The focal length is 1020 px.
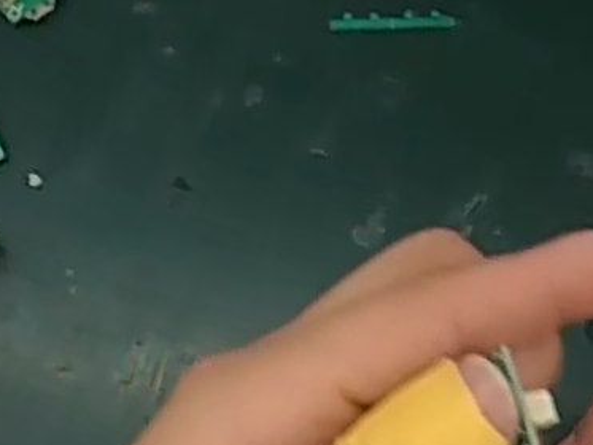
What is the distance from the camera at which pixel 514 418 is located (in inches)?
5.72

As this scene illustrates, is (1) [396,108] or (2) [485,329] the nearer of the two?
(2) [485,329]

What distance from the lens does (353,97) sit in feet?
1.005

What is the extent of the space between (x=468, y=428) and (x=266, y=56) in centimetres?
18.8

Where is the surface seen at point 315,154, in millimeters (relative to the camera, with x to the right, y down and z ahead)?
(6, -20, 302)

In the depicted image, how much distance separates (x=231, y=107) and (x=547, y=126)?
3.72 inches

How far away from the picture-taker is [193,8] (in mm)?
317

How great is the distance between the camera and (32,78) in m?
0.312

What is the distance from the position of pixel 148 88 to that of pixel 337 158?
2.41 inches

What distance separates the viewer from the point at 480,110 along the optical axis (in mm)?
302

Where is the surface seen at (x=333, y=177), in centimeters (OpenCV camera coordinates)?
(1.1, -1.3, 30.0)

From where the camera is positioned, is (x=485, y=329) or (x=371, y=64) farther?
(x=371, y=64)

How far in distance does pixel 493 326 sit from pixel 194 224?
15.2 centimetres

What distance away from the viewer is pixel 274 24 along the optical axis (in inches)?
12.36

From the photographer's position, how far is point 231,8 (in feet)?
1.037

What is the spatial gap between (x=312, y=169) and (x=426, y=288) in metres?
0.144

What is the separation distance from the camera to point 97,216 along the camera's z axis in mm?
298

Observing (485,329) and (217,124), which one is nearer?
(485,329)

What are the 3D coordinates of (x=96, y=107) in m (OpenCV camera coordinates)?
(-0.059, -0.034, 0.309)

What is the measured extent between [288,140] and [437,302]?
0.152 meters

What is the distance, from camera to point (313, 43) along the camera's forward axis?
0.312 meters
